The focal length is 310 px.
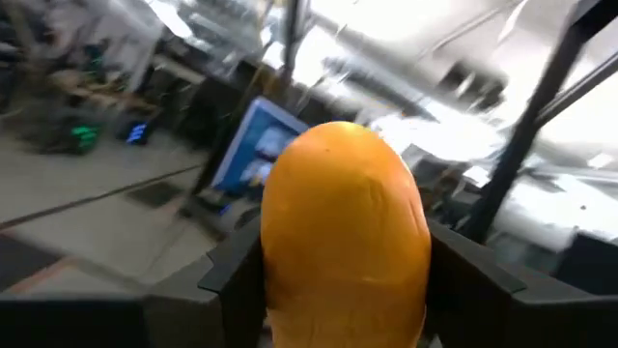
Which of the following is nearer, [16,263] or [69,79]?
[16,263]

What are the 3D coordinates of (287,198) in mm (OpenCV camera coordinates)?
(-6, 6, 80)

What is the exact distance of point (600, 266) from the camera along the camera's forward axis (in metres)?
1.610

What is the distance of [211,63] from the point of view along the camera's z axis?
16.539 feet

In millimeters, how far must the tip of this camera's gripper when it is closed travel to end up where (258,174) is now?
1351

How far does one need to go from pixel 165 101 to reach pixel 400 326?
5811 mm

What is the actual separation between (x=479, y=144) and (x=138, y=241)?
444.6 cm

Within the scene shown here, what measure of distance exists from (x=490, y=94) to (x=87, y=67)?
213.62 inches

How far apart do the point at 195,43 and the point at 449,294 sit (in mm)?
5647

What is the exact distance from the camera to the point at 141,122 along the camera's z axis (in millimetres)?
5195

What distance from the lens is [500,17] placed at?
9.109ft

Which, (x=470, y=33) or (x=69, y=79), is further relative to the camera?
(x=69, y=79)

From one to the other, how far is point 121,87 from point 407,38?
14.041ft

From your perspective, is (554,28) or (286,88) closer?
(554,28)

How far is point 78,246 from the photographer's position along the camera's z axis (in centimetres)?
239.8

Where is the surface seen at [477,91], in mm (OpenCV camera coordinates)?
(2029, -1046, 3798)

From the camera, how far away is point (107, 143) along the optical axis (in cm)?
518.3

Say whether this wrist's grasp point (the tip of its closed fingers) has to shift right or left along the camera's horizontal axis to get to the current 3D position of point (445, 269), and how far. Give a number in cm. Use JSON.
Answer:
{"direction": "right", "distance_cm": 2.4}

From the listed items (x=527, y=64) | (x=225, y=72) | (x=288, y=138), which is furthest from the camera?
(x=225, y=72)

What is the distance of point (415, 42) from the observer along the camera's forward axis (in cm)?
367.8

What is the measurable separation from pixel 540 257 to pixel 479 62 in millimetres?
2712

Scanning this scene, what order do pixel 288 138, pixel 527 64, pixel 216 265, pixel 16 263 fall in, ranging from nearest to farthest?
1. pixel 216 265
2. pixel 288 138
3. pixel 16 263
4. pixel 527 64

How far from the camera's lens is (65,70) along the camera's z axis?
12.857 ft

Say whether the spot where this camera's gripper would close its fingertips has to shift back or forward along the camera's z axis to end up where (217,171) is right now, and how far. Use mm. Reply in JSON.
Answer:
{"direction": "forward", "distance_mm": 1153}

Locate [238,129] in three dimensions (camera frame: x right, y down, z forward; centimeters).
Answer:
(-29.5, -19.2, 125.7)

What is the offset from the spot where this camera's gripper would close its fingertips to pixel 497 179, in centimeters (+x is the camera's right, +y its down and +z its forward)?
(34.0, -1.5, 47.4)

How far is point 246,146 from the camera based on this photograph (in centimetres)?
131.3
